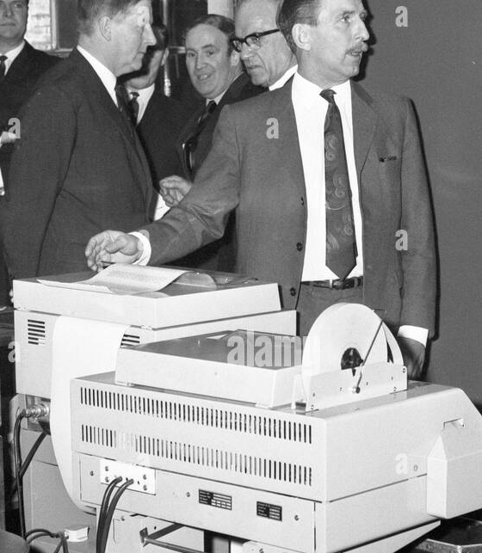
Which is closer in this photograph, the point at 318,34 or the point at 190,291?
the point at 190,291

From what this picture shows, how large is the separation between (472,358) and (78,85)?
1321 mm

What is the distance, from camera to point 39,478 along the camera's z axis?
10.4 feet

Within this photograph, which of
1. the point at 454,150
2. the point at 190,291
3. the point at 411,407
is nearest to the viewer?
the point at 411,407

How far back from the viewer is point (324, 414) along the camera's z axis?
6.97 feet

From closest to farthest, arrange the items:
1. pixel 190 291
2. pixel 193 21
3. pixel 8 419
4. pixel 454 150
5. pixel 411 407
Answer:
1. pixel 411 407
2. pixel 190 291
3. pixel 8 419
4. pixel 454 150
5. pixel 193 21

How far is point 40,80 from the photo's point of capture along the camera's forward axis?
12.5ft

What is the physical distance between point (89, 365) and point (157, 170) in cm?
236

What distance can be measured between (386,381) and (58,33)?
15.7 ft

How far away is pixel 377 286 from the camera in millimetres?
3317

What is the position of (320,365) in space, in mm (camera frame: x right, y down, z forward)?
(127, 142, 2189)

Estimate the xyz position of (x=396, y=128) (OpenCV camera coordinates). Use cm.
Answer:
(38, -36, 338)

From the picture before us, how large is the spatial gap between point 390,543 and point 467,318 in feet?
5.41

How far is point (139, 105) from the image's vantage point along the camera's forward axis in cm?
516

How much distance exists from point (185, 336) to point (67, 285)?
0.31 meters

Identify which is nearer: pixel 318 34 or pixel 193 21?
pixel 318 34

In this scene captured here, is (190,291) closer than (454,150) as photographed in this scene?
Yes

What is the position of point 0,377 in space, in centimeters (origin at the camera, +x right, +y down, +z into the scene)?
(-51, 21, 292)

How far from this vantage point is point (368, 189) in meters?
3.33

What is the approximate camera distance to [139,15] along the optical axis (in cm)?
365

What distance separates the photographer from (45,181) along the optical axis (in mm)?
3532

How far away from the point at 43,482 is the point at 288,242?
2.63 feet

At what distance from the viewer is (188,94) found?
5.89 metres
